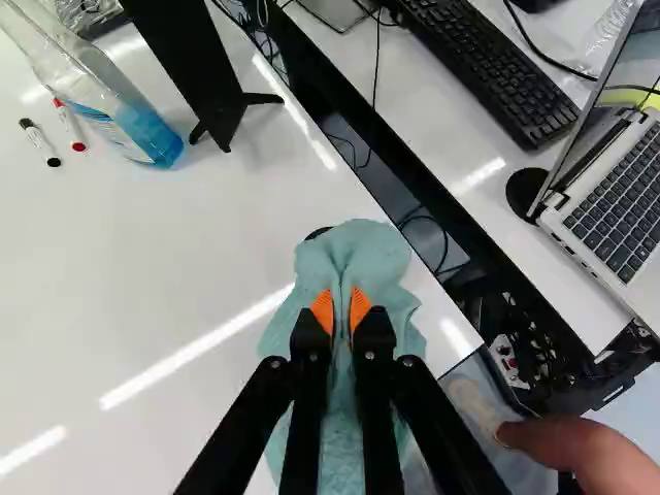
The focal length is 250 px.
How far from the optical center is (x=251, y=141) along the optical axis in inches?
14.56

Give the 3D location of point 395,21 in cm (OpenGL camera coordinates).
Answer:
(9.6, 40.9, -41.8)

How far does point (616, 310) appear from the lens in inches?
11.64

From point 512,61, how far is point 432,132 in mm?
171

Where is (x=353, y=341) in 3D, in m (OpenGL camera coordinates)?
(0.007, -0.045, -0.133)

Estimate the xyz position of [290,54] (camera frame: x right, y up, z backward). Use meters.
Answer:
(-0.095, 0.390, -0.466)

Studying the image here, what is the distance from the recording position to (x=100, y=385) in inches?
11.10

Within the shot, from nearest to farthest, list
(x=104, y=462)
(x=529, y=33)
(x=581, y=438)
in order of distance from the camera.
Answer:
1. (x=104, y=462)
2. (x=529, y=33)
3. (x=581, y=438)

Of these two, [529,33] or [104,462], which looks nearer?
[104,462]

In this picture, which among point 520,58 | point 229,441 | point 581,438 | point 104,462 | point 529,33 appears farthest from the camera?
point 581,438

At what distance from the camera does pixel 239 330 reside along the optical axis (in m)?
0.298

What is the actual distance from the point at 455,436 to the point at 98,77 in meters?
0.416

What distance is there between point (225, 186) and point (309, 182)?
0.120m

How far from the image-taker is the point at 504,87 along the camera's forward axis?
0.356 meters

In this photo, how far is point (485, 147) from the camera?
358mm

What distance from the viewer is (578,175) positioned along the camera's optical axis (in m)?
0.327

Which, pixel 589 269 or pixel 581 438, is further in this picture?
pixel 581 438

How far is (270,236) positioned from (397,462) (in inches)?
11.35

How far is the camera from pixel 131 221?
336 millimetres

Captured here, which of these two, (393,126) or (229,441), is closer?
(229,441)

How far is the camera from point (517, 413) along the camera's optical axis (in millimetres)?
929

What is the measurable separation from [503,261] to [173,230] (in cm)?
44.3

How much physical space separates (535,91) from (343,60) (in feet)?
0.974
